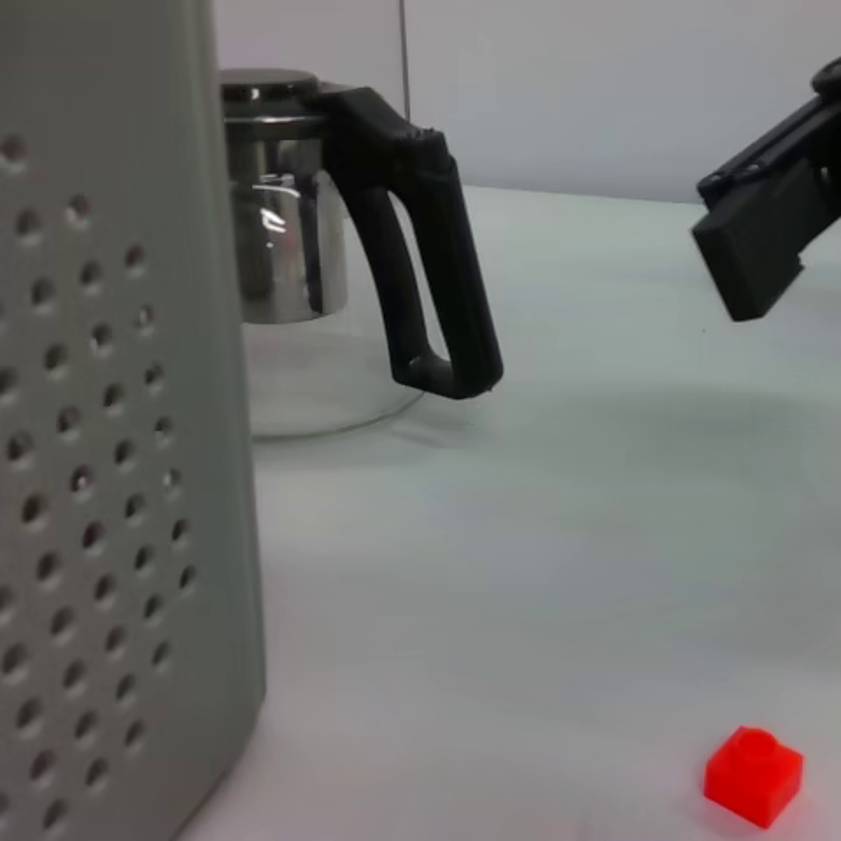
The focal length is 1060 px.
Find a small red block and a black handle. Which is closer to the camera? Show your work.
Small red block: at (756, 775), depth: about 22.7 cm
Black handle: at (459, 272), depth: about 35.9 cm
Depths: 22.7 < 35.9
Answer: small red block
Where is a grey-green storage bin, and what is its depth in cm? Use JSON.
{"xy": [107, 456], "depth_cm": 17.4}
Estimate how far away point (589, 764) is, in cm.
24.2
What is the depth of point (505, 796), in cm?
23.3
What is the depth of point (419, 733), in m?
0.251
